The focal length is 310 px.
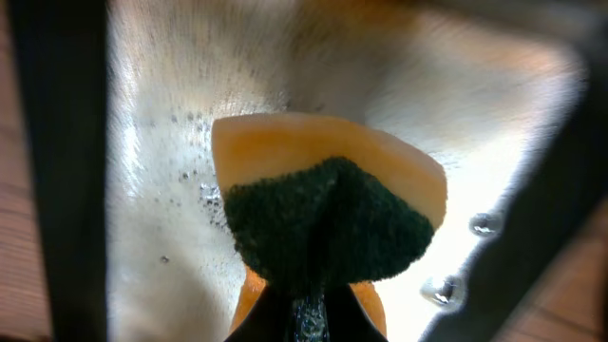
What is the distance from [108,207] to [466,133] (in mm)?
173

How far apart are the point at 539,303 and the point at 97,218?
235 millimetres

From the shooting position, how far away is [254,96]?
0.418ft

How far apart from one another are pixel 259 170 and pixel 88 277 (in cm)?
16.6

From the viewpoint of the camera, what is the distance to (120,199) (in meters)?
0.15

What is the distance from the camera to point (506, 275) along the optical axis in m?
0.15

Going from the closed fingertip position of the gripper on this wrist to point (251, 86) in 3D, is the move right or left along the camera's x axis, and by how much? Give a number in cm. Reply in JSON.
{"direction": "left", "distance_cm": 2.1}

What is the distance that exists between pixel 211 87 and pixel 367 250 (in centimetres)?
9.4

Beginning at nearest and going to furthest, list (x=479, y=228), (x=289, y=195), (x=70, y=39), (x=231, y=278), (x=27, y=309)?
(x=289, y=195) → (x=70, y=39) → (x=479, y=228) → (x=231, y=278) → (x=27, y=309)

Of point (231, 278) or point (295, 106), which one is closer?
point (295, 106)

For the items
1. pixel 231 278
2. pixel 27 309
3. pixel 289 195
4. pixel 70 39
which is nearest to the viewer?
pixel 289 195

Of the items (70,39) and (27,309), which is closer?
(70,39)

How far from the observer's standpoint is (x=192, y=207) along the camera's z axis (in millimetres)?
152

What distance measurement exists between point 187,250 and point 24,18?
121mm

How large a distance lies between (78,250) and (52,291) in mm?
45

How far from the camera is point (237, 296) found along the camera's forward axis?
0.17m

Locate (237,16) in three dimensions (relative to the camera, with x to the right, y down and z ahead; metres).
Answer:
(-0.026, -0.059, 0.116)

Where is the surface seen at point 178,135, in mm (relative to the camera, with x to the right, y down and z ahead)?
(-57, -16, 137)

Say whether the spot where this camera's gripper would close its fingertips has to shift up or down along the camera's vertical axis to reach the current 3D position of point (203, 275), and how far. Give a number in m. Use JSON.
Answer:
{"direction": "down", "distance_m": 0.023}

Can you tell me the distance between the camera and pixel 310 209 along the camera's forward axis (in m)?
0.07

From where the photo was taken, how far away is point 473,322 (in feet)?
0.55

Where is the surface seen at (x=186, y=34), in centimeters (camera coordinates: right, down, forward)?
(-4.7, -5.4, 12.0)

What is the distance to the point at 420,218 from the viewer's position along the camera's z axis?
76 millimetres

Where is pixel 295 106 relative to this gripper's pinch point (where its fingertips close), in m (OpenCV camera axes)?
(-0.003, -0.061, 0.033)

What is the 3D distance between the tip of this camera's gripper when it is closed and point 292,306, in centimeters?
2.2

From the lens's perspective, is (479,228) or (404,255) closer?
(404,255)

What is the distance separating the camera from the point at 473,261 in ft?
0.50
